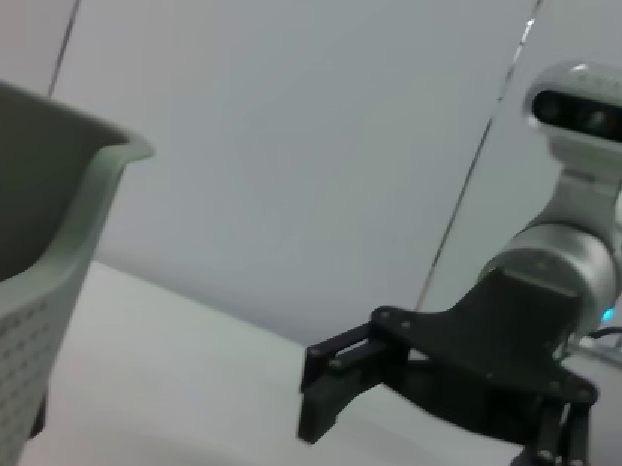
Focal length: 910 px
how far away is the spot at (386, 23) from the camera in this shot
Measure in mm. roughly 784 mm
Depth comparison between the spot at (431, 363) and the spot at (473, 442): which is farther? the spot at (473, 442)
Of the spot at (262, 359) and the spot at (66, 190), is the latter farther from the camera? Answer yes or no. no
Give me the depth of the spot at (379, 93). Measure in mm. roughly 793 mm
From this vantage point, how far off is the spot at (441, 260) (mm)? roughly 805 mm
